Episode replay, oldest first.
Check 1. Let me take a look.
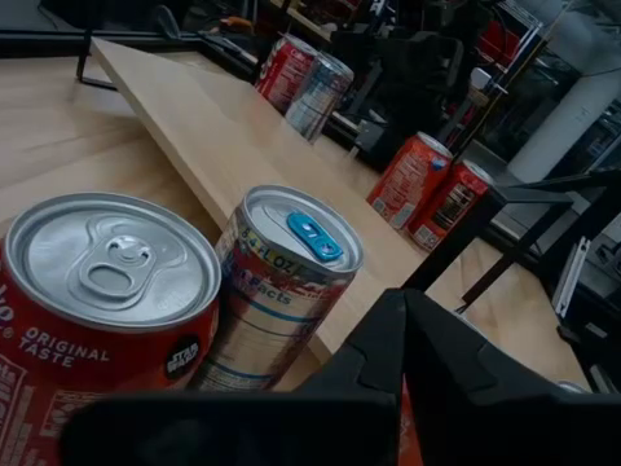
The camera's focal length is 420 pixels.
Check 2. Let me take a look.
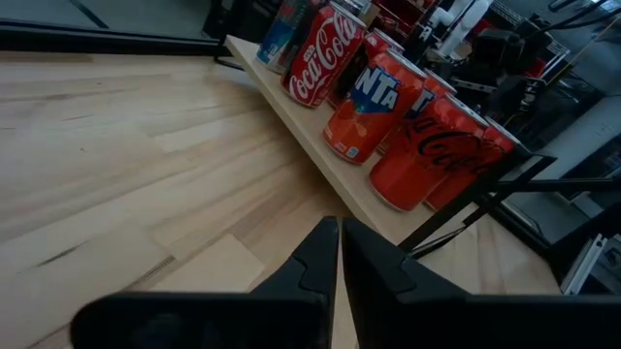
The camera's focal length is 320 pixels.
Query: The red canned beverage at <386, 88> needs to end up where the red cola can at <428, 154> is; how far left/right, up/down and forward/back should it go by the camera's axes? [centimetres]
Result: Right by 3.9 cm / down by 6.7 cm / back by 0.9 cm.
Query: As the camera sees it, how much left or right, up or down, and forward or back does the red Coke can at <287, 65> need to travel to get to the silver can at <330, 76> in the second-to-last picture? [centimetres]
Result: Right by 5.6 cm / down by 2.2 cm / back by 1.8 cm.
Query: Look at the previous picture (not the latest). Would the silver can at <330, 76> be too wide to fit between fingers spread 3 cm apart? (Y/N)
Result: Y.
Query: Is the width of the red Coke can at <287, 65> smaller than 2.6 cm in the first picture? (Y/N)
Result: N.
